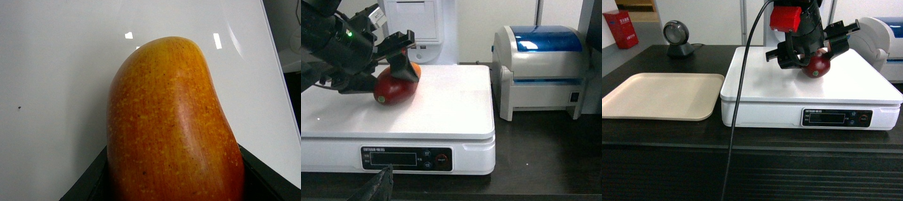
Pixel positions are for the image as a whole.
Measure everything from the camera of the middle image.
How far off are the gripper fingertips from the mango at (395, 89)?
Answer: 11.4 inches
